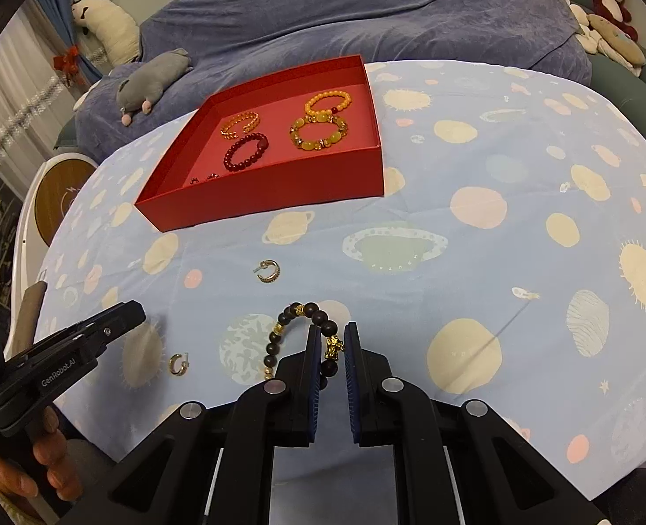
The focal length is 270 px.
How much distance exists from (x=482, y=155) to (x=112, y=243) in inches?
17.94

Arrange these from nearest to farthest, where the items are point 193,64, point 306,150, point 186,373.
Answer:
1. point 186,373
2. point 306,150
3. point 193,64

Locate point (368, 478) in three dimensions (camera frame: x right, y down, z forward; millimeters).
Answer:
(24, 119, 114)

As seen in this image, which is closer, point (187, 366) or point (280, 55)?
point (187, 366)

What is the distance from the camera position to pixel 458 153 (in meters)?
0.218

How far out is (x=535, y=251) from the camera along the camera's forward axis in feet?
0.503

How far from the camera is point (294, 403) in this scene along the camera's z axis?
75mm

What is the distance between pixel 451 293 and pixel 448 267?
0.062 ft

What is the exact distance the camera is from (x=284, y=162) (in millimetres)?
186

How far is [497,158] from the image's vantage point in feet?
0.670

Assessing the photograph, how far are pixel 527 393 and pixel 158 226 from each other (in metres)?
0.349

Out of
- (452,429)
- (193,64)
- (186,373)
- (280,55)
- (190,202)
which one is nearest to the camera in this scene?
(452,429)

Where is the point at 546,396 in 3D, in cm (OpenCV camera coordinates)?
(13.1, 7.9, 10.6)

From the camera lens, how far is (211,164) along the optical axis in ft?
1.012

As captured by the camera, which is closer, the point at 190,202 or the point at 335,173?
the point at 335,173

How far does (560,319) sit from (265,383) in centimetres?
17.9

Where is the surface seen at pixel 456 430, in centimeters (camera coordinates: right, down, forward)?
(3.9, 5.0, 6.2)

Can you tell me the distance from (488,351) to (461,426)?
0.091 metres

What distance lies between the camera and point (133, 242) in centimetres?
27.8

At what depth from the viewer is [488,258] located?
0.162m

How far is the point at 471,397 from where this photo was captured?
123 millimetres

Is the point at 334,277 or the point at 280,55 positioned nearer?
the point at 334,277

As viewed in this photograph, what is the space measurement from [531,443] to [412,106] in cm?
34.3
